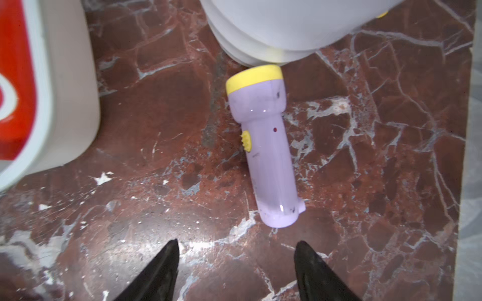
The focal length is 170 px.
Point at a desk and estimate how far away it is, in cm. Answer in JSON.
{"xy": [156, 117], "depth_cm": 15.2}
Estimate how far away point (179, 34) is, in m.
0.15
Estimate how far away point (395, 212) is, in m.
0.20
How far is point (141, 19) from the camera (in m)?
0.14
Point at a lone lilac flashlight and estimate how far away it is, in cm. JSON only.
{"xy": [266, 156], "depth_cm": 13.6}
